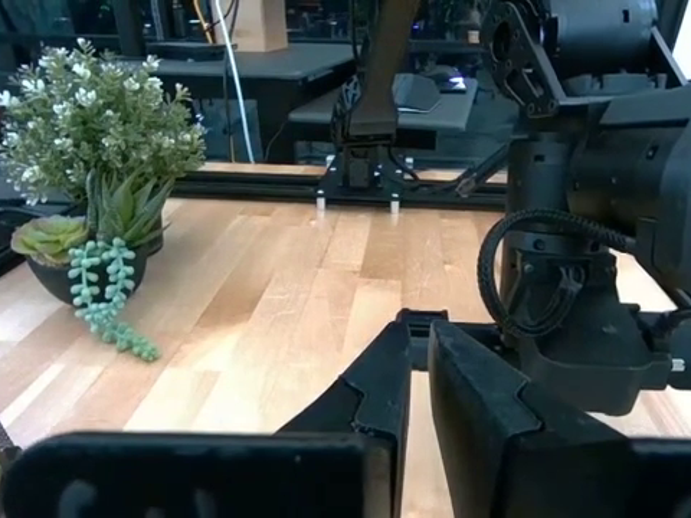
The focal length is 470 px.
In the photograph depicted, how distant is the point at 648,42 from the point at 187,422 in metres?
0.365

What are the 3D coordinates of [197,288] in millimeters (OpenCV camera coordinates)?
(-154, 31, 502)

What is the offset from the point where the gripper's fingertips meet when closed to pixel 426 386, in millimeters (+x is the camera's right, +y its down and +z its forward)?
(46, 80, 253)

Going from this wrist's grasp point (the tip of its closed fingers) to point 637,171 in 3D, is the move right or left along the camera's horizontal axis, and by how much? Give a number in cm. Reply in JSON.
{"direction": "right", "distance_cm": 9.4}

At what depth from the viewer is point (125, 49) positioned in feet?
3.605

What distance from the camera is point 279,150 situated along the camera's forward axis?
101.8 centimetres

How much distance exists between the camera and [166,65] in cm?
103.1

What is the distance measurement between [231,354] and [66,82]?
0.985 feet

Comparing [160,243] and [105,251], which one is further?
[160,243]

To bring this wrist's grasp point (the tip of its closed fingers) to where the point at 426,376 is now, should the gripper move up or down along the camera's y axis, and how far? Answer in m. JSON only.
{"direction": "down", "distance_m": 0.074}

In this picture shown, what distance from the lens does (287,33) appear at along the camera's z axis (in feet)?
4.171

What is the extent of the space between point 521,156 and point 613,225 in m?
0.065

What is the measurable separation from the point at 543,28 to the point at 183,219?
54.8 centimetres

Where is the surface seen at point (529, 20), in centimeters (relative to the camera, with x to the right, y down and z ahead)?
(8.9, -11.6, 22.1)

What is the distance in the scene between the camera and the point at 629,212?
177 millimetres

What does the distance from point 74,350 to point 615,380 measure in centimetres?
41.4

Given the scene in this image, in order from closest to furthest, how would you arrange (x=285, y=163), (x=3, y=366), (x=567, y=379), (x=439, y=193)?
(x=567, y=379) < (x=3, y=366) < (x=439, y=193) < (x=285, y=163)

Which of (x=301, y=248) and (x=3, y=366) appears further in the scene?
(x=301, y=248)

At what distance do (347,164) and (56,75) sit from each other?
14.07 inches

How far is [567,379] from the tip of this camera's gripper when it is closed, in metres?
0.129

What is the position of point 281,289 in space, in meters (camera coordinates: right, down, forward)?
(-0.066, 0.033, 0.495)

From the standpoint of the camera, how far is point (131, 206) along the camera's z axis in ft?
1.484

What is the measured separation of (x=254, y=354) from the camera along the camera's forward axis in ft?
1.323

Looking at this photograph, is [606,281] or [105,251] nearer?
[606,281]

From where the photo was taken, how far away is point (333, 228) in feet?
2.069

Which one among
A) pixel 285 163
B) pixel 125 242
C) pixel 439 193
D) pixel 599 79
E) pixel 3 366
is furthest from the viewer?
pixel 285 163

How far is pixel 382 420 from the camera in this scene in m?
0.061
